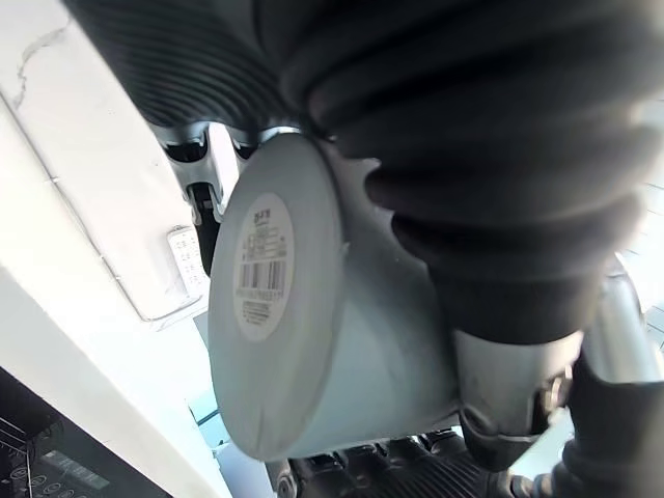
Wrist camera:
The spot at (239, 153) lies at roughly 0.110 metres from the camera.
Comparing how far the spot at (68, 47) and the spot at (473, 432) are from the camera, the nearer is the spot at (473, 432).
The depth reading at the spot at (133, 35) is 0.065 metres.
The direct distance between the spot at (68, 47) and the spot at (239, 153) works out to 0.627 metres.
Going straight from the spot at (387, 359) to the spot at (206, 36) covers 0.078 metres.
